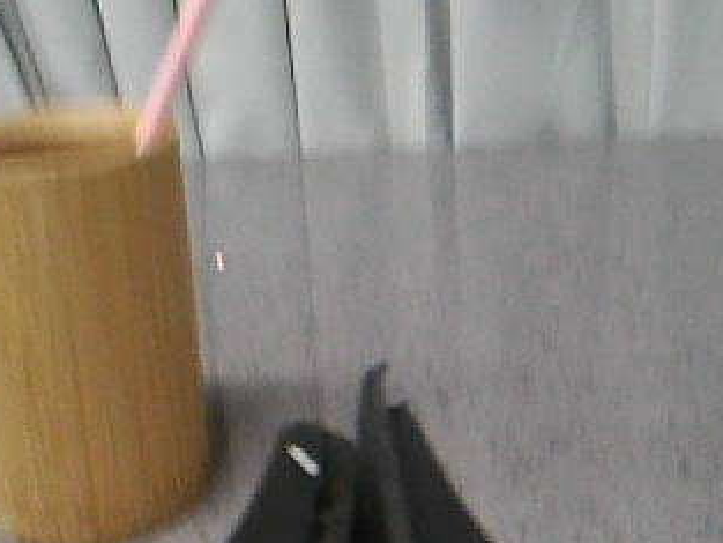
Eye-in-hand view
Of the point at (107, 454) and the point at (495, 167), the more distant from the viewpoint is the point at (495, 167).
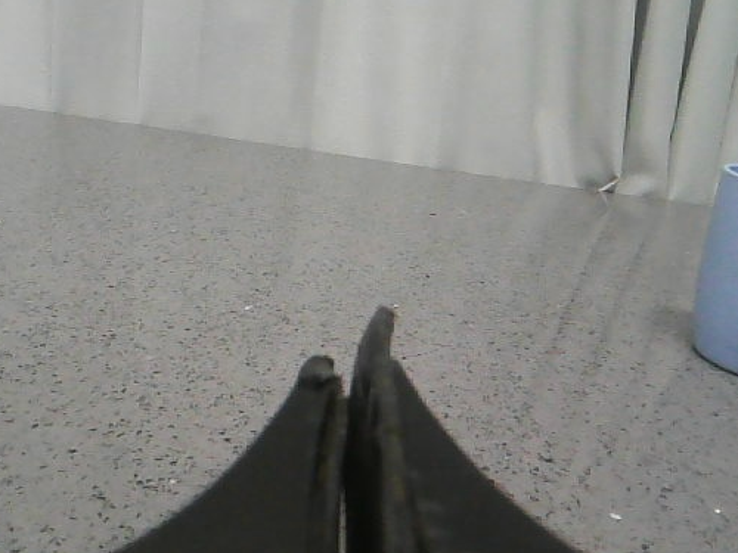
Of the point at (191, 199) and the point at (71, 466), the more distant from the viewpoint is the point at (191, 199).
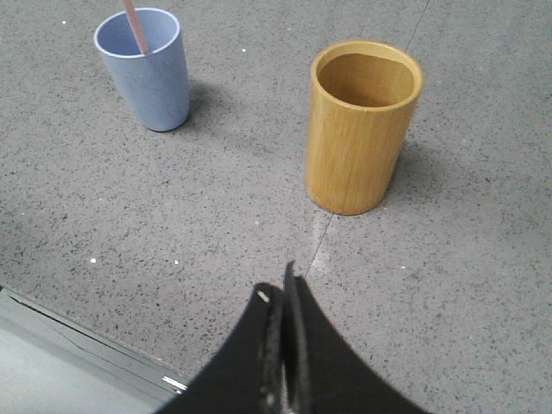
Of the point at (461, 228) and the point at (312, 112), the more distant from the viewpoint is the point at (461, 228).
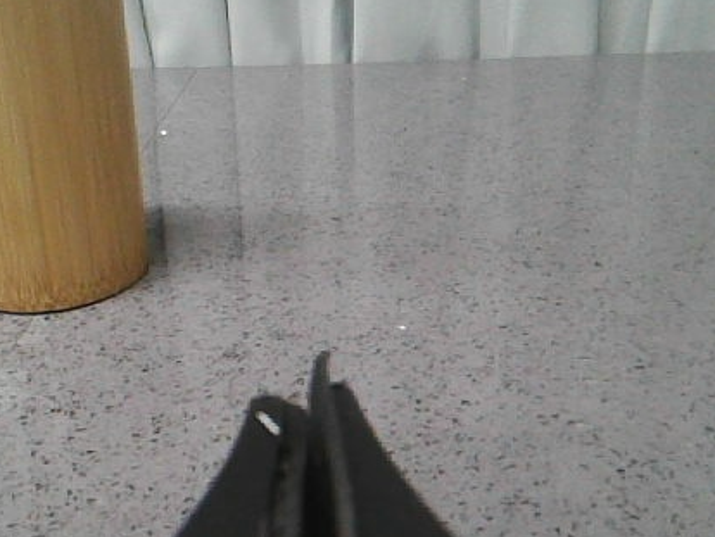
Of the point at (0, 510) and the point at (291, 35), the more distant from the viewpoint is the point at (291, 35).
